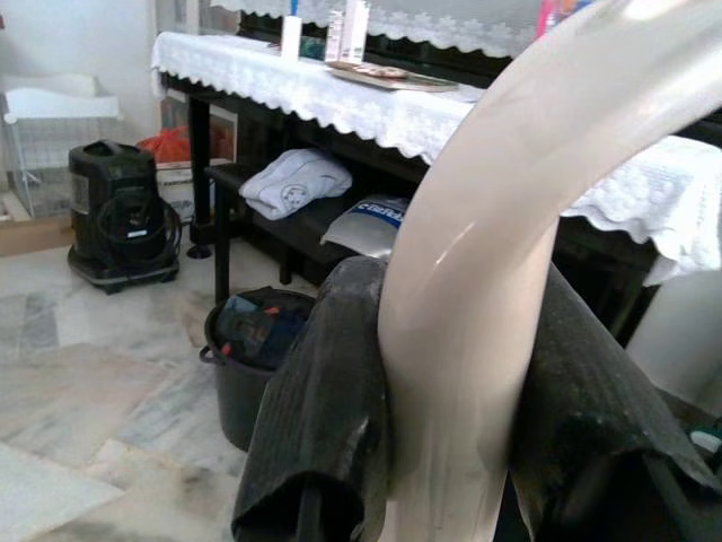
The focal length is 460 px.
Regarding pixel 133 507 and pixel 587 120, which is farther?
pixel 133 507

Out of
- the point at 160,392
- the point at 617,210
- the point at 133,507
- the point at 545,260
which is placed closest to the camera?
the point at 545,260

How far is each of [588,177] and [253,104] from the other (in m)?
1.19

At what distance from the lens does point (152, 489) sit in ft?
2.86

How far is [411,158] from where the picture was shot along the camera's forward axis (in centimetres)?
88.6

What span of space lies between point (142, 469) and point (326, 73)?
2.949 feet

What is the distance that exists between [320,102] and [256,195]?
0.823 ft

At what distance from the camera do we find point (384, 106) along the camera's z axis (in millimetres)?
885

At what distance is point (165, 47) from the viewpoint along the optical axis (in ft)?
4.30

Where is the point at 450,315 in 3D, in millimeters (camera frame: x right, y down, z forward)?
(11, 7, 57)

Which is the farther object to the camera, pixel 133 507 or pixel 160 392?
pixel 160 392

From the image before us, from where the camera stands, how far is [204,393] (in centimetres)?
109.3

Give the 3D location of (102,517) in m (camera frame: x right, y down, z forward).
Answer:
(-0.476, 0.465, 0.819)

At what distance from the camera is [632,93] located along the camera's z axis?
66 millimetres

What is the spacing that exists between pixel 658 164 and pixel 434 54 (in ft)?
2.18

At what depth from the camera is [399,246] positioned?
62 mm

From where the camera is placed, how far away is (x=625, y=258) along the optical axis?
66.2 cm
